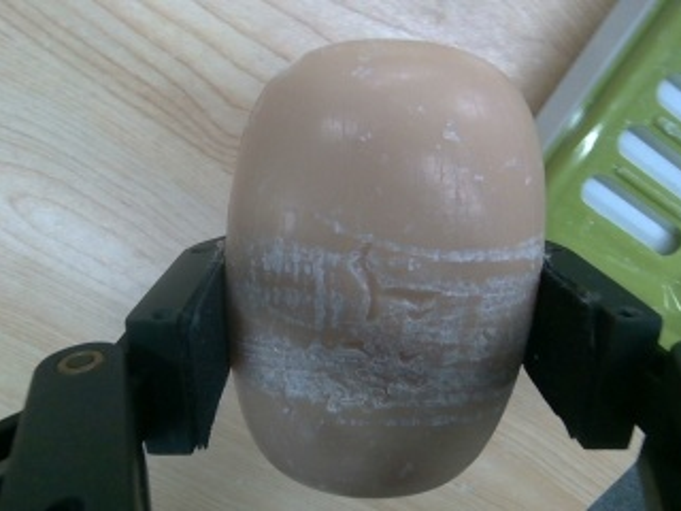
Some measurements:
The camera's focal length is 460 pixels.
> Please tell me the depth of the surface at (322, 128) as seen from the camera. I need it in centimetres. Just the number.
6.5
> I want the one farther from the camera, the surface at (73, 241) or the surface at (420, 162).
surface at (73, 241)
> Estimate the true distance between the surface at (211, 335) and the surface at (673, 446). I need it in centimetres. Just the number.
7.0
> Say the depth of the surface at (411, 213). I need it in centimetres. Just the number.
6.5
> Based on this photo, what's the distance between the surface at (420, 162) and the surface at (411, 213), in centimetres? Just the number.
0.7
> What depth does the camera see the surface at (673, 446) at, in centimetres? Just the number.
6.4
